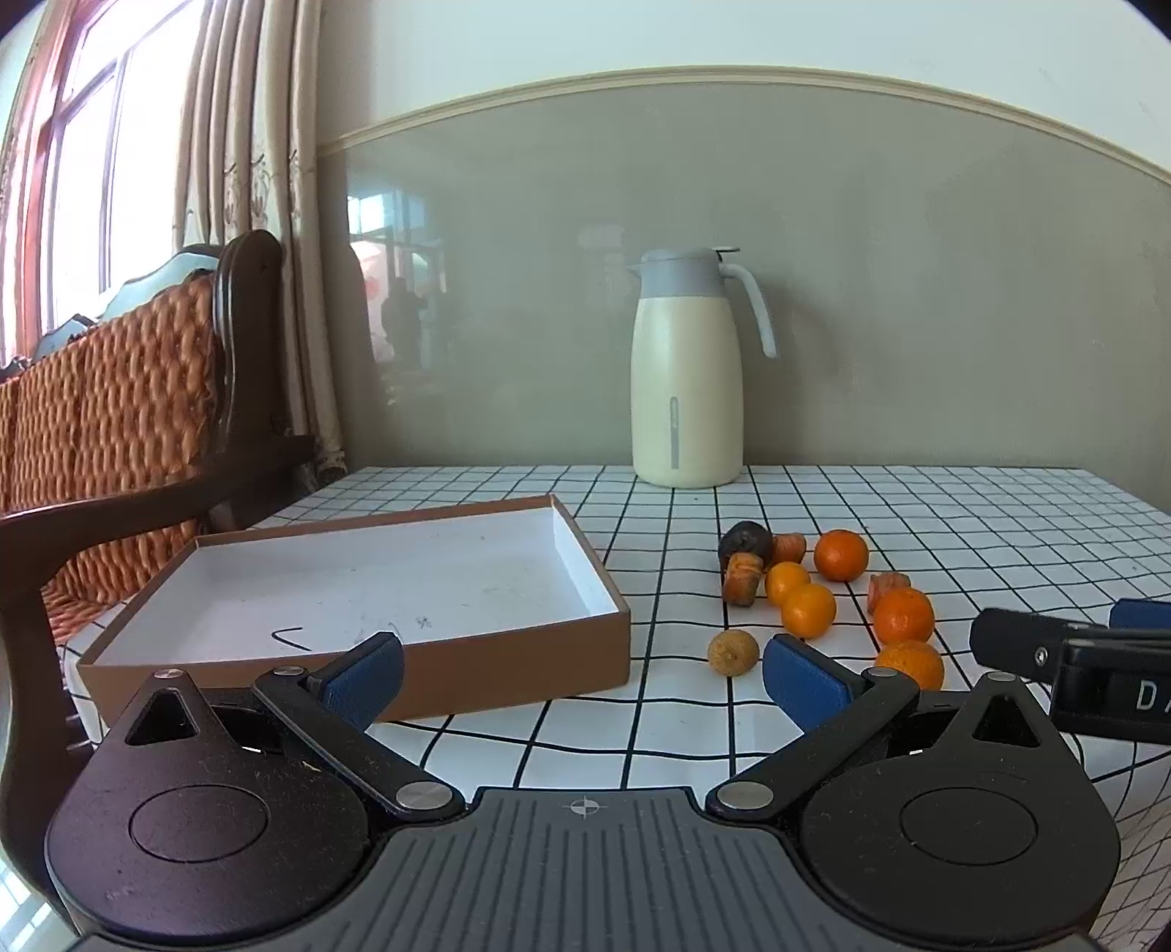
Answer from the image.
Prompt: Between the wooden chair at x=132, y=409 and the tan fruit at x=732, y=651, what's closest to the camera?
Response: the tan fruit

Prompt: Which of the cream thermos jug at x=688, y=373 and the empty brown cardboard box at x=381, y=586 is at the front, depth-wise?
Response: the empty brown cardboard box

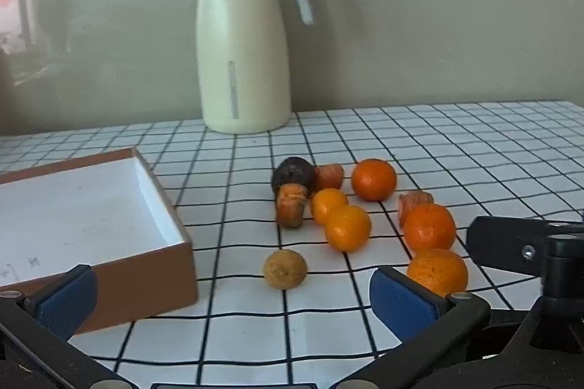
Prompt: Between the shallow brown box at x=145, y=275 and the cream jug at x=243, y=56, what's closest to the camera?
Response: the shallow brown box

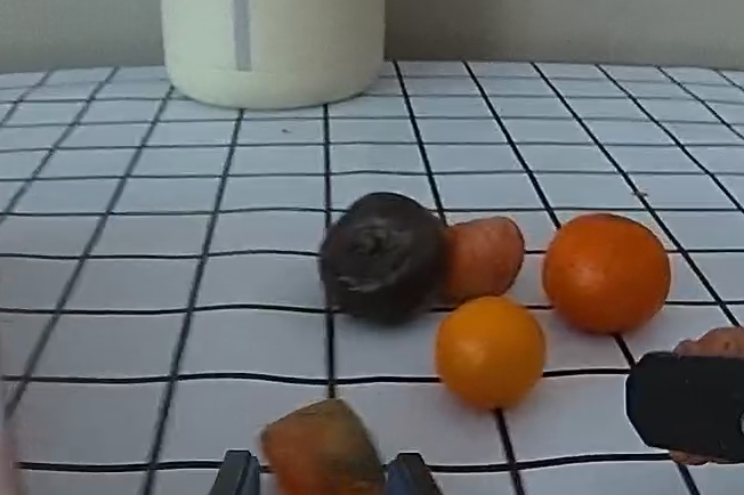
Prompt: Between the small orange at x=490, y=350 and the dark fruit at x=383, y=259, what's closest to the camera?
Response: the small orange

